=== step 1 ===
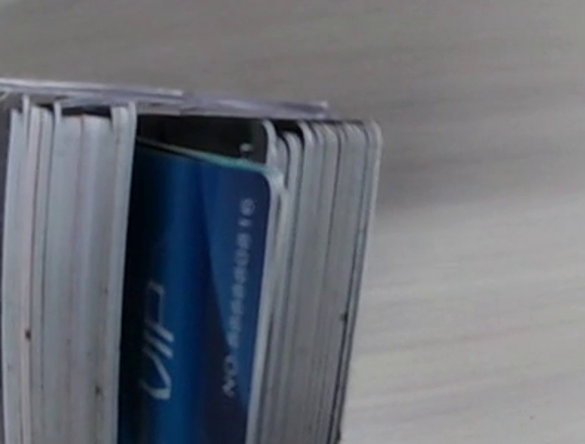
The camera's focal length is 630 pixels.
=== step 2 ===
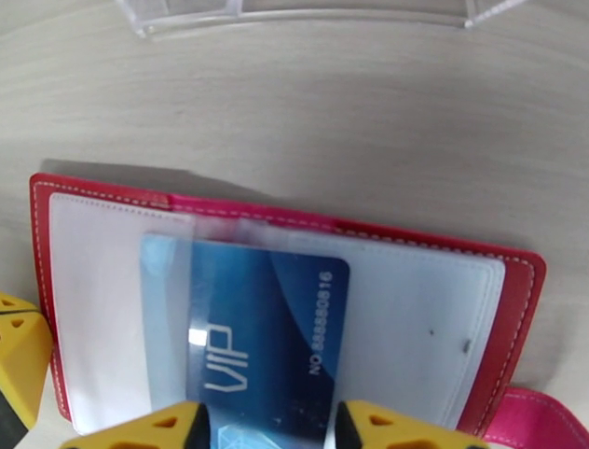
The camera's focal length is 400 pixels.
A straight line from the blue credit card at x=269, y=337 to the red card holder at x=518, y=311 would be 3 in long.
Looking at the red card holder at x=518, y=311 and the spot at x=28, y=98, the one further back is the spot at x=28, y=98.
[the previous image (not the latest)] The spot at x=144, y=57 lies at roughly 6 in from the camera.
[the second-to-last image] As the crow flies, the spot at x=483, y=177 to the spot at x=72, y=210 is 4 in.
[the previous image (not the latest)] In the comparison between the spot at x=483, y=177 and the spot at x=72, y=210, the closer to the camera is the spot at x=72, y=210.
